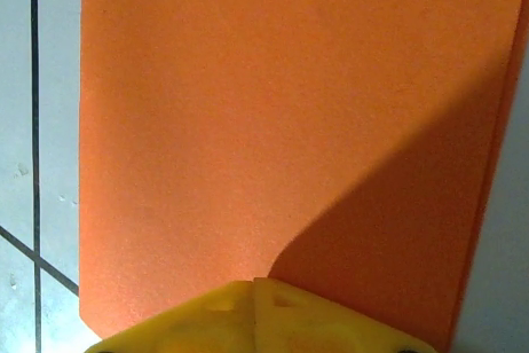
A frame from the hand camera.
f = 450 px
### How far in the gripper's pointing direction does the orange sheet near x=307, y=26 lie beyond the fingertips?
0.011 m

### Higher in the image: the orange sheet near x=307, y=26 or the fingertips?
the orange sheet near x=307, y=26

